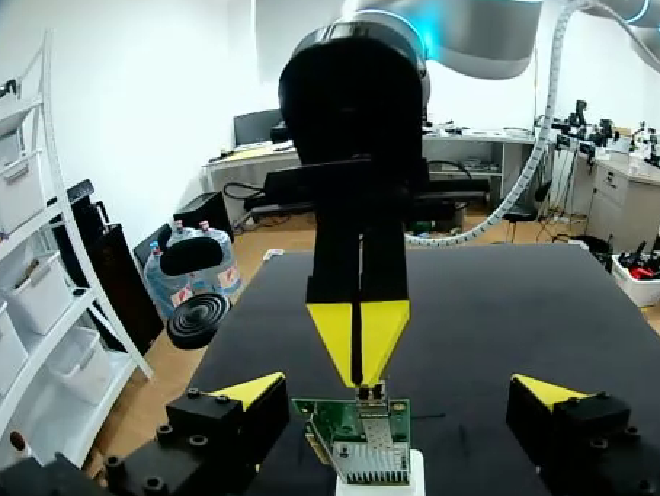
Input: Give me the range from the camera to the spot at pixel (593, 266). (Unit: centimetres) Roughly is fine.
Output: The camera is 42 centimeters from the spot at pixel (593, 266).
Input: I need to know if the spot at pixel (432, 412) is closer than 44 centimeters to the camera.
Output: Yes
Input: What is the depth value of the spot at pixel (564, 227) in centimetres? Roughly is fine.
Output: 202 centimeters from the camera.
Input: Who's closer to the camera, the spot at pixel (314, 47) or the spot at pixel (208, 266)?
Output: The spot at pixel (314, 47) is nearer the lens.
Input: Could you work out the distance between the spot at pixel (208, 266) and the spot at pixel (432, 412) in centimetres? Roughly is fine.
Output: 123 centimeters
Input: closest to cam between the spot at pixel (560, 378) and the spot at pixel (271, 271)?
Output: The spot at pixel (560, 378) is closer.
Input: Any idea how far the spot at pixel (271, 271) is from the spot at pixel (314, 47) in centimetres? Roughly is fine.
Output: It's about 51 centimeters.
